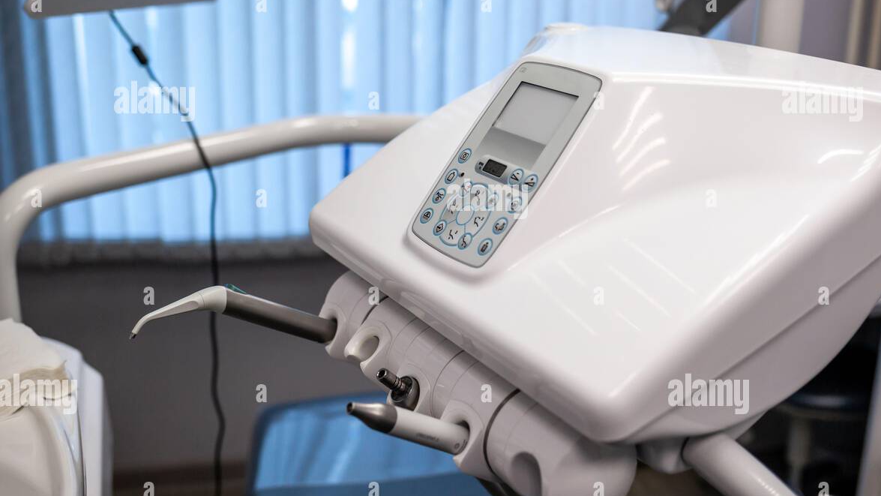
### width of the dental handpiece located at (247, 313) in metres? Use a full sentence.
The real width of the dental handpiece located at (247, 313) is roughly 0.02 m.

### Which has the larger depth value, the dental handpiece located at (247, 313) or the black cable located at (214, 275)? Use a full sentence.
Comparing the black cable located at (214, 275) and the dental handpiece located at (247, 313), the more distant object is the black cable.

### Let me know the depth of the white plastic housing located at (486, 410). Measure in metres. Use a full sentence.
The white plastic housing located at (486, 410) has a depth from the camera of 1.09 m.

